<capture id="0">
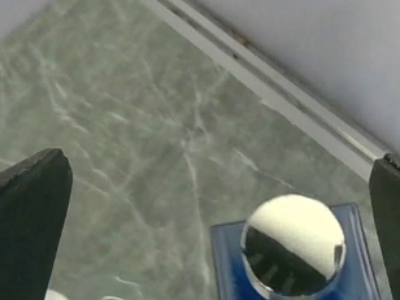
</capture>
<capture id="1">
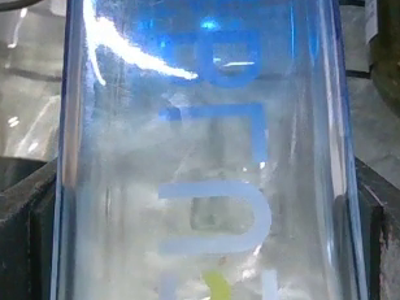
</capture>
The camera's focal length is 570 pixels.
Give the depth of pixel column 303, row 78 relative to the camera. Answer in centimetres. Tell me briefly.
11.4 cm, roughly.
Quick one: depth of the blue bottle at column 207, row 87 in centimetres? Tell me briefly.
11.6 cm from the camera.
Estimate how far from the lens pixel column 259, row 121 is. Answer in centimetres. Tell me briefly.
Looks like 11.3 cm.
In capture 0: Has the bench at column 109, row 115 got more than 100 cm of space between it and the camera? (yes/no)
No.
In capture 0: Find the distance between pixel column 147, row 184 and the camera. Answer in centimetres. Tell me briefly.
About 53.8 cm.
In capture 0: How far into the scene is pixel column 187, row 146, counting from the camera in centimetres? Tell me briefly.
Depth: 54.7 cm.
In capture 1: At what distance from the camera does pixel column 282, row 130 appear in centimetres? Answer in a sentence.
It's roughly 11.2 cm from the lens.
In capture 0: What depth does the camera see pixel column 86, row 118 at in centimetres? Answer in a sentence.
The camera is 57.6 cm from pixel column 86, row 118.
